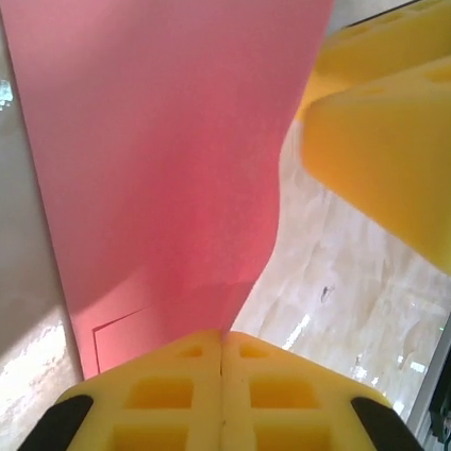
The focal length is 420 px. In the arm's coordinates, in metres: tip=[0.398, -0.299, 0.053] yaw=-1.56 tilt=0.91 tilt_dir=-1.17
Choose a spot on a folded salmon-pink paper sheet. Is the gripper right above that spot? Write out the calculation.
Folded salmon-pink paper sheet: pixel (172, 132)
Spot straight below the gripper: (128, 311)
Error right in the picture ~ 0.017 m
Error up in the picture ~ 0.049 m
Picture right, in the arm's axes = (cos(yaw), sin(yaw)) = (cos(-1.56), sin(-1.56)) = (0.011, -1.000)
Picture up, in the arm's axes = (-sin(yaw), cos(yaw)) = (1.000, 0.011)
Move = error right * picture right + error up * picture up = 0.017 * (0.011, -1.000) + 0.049 * (1.000, 0.011) = (0.049, -0.016) m
Target = tip + move = (0.398, -0.299) + (0.049, -0.016) = (0.447, -0.315) m
Distance to move = sqrt(0.049**2 + (-0.016)**2) = 0.052 m
Lined up (within 0.02 m)? 0.052 >= 0.02, so no
